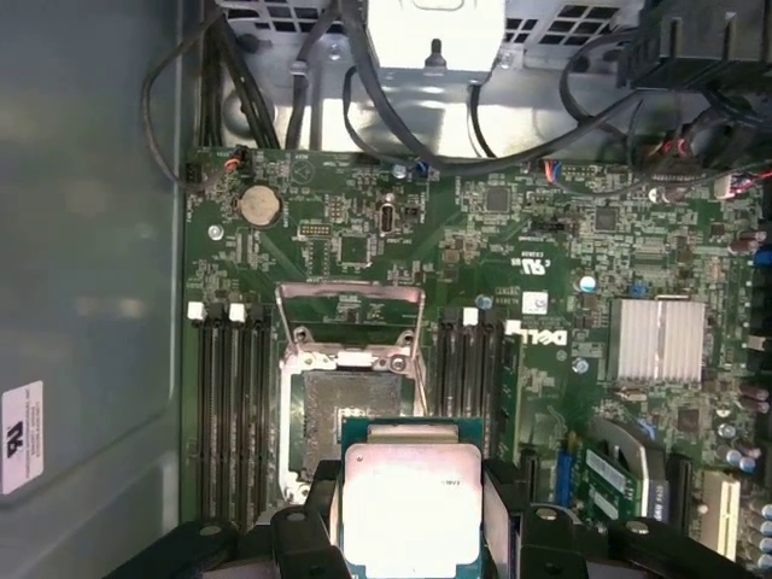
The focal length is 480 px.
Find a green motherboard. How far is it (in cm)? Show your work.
Location: (521, 265)
Opposite edges: (183, 337), (743, 345)
Span in pixels = √((743 − 183)² + (345 − 337)²) = 560 px
Physical span ≈ 30.0 cm
Depth = focal length × physical span ÷ span in pixels = 480 × 30.0 ÷ 560 = 25.7 cm
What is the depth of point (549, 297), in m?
0.254
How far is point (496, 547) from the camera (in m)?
0.126
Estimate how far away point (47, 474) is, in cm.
15.4
